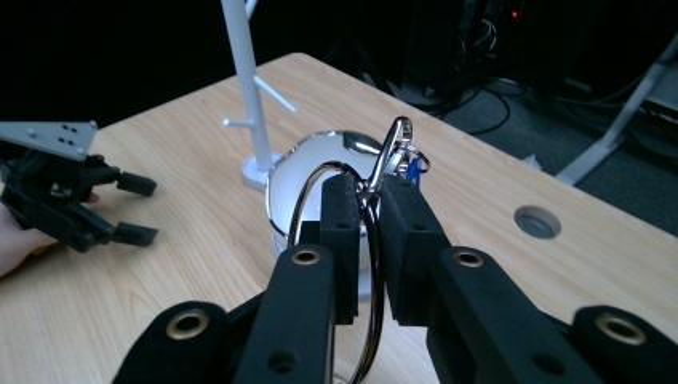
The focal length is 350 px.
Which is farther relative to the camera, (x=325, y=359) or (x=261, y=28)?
(x=261, y=28)

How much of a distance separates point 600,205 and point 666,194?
1.280 meters

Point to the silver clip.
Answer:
(394, 148)

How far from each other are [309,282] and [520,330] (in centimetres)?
3.5

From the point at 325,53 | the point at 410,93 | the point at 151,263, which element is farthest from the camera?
the point at 410,93

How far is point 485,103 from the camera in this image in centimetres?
173.6

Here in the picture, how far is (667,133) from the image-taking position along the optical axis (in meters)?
1.565

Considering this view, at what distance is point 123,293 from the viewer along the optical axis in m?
0.342

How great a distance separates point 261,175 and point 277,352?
1.310 ft

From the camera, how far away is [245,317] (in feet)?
0.218

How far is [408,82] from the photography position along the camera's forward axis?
172.5 cm

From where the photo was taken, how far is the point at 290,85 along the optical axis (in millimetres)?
619

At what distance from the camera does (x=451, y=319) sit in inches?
2.72

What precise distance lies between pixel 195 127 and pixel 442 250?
535mm

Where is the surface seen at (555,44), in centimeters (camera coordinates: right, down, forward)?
(88.4, -60.1, 140.3)

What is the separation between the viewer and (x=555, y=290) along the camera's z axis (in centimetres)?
33.3

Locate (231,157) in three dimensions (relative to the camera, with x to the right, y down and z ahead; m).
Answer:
(-0.149, -0.047, 0.483)

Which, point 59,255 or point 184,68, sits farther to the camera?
point 184,68
